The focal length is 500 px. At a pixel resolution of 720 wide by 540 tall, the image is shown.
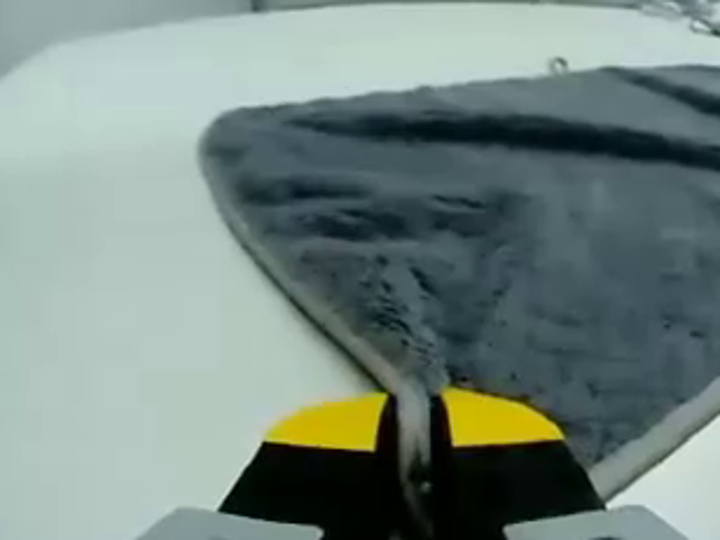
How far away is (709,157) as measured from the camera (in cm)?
24.6

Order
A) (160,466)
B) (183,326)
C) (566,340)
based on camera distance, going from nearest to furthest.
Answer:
(160,466), (566,340), (183,326)

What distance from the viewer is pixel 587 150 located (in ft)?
0.859

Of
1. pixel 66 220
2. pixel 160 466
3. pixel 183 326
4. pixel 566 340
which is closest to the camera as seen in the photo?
pixel 160 466

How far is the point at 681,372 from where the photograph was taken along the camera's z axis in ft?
0.404

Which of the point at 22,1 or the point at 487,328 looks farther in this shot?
the point at 22,1

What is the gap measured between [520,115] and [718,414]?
0.225 m

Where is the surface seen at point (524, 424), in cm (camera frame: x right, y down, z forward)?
(3.3, 3.3, 9.7)

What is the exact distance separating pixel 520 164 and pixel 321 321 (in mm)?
138

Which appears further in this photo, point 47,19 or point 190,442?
point 47,19

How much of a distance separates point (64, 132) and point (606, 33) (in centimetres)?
82.6

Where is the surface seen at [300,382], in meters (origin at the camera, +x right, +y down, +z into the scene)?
(-0.018, 0.033, 0.144)

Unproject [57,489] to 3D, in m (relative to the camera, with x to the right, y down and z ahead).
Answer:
(-0.081, 0.063, 0.106)

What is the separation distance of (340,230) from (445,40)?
1.640 ft

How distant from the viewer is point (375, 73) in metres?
0.443

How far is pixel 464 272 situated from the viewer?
0.170 metres

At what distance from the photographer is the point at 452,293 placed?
0.528 feet

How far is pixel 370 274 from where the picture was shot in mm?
168

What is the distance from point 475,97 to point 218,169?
7.42 inches

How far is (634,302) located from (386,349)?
8.6 centimetres

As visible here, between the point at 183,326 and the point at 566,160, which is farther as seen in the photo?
the point at 566,160

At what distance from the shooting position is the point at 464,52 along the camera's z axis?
53.3cm

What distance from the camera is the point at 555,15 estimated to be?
3.036 feet
